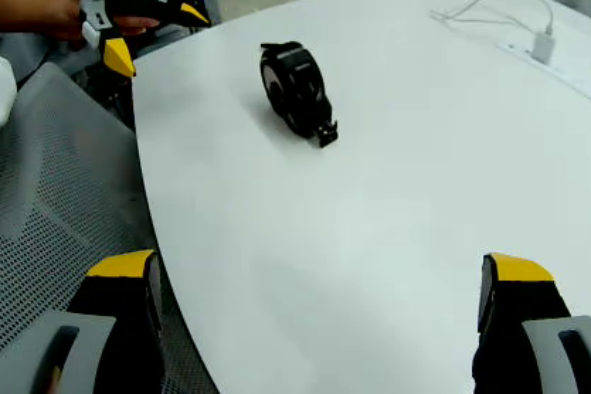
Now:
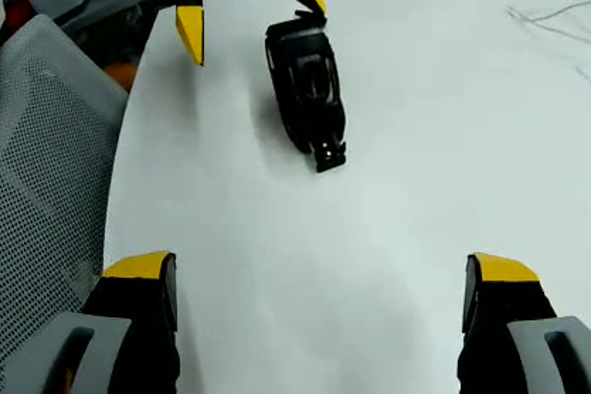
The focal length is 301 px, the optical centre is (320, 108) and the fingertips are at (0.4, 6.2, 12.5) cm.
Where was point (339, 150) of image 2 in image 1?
[332, 129]
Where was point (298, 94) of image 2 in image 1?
[298, 92]
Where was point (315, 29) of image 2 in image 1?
[298, 48]
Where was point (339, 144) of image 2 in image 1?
[332, 124]
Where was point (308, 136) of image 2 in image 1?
[309, 123]
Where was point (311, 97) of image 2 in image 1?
[309, 92]
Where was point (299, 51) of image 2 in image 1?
[295, 62]
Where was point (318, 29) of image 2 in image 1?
[300, 48]
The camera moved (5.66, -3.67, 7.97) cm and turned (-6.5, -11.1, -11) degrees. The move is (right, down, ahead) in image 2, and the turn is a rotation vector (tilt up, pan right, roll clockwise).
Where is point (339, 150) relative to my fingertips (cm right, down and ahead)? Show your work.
In image 1: (332, 129)
Lens distortion: small
With the camera's turn undone = (332, 129) rotated by (6.5, 11.1, 11) degrees = (390, 103)
Shift in x = 390 - 339 = 51 px
Pixels from centre = 390 - 320 = 70 px
Depth = (focal length · move right - pixels from centre · move ahead) / shift = (301 · 5.66 - 70 · 7.97) / 51 = (1703.66 - 557.9) / 51 = 1145.76 / 51 = 22.5 cm
Right of the camera = (x - centre x) · depth / focal length = (339 - 320) · 22.5 / 301 = 1.4 cm
Down from the camera = (y - centre y) · depth / focal length = (150 - 108) · 22.5 / 301 = 3.1 cm
Offset = (right, down, depth) - fingertips = (1.4, 3.1, 22.5) - (0.4, 6.2, 12.5) = (1.0, -3.1, 10.0) cm
Would closing now pinch that exact spot? no
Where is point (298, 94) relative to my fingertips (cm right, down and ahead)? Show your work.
In image 1: (298, 92)
Lens distortion: small
With the camera's turn undone = (298, 92) rotated by (6.5, 11.1, 11) degrees = (363, 59)
Shift in x = 363 - 298 = 65 px
Pixels from centre = 363 - 320 = 43 px
Depth = (focal length · move right - pixels from centre · move ahead) / shift = (301 · 5.66 - 43 · 7.97) / 65 = (1703.66 - 342.71) / 65 = 1360.95 / 65 = 20.9 cm
Right of the camera = (x - centre x) · depth / focal length = (298 - 320) · 20.9 / 301 = -1.5 cm
Down from the camera = (y - centre y) · depth / focal length = (94 - 108) · 20.9 / 301 = -1.0 cm
Offset = (right, down, depth) - fingertips = (-1.5, -1.0, 20.9) - (0.4, 6.2, 12.5) = (-1.9, -7.2, 8.4) cm
Would closing now pinch that exact spot? no
